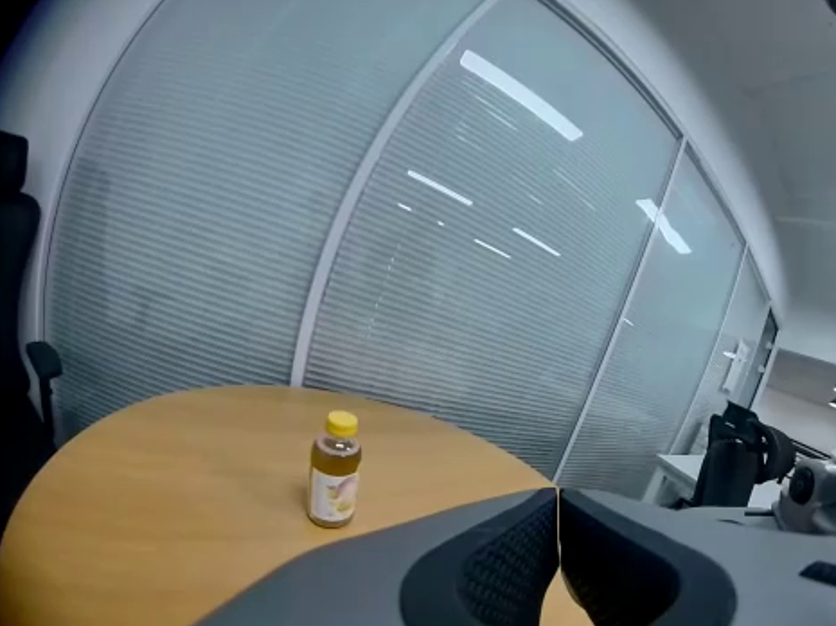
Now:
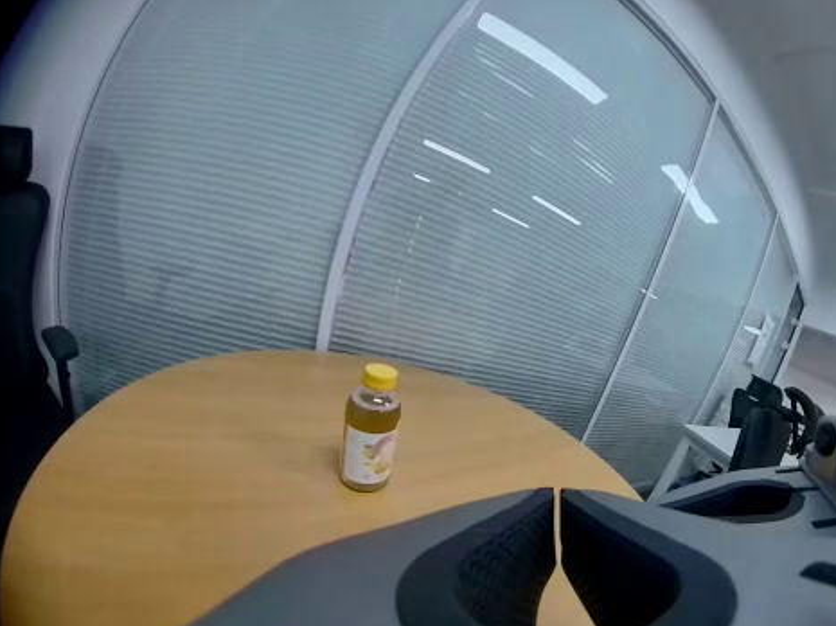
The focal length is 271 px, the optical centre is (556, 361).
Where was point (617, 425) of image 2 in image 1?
[591, 458]
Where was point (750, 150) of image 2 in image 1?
[725, 182]
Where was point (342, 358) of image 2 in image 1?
[315, 395]
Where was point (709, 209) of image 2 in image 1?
[681, 239]
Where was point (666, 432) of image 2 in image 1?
[641, 463]
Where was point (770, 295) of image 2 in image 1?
[743, 321]
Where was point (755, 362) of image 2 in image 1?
[731, 387]
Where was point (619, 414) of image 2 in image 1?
[593, 446]
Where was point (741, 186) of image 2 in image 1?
[715, 217]
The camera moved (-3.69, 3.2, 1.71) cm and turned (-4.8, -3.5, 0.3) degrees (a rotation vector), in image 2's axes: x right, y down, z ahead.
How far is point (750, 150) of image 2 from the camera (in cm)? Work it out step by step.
Match in image 1: (725, 182)
Lens distortion: too large to triangulate
Depth: about 114.8 cm
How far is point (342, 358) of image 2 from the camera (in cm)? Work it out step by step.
Match in image 1: (315, 395)
Lens distortion: too large to triangulate
Depth: about 61.4 cm
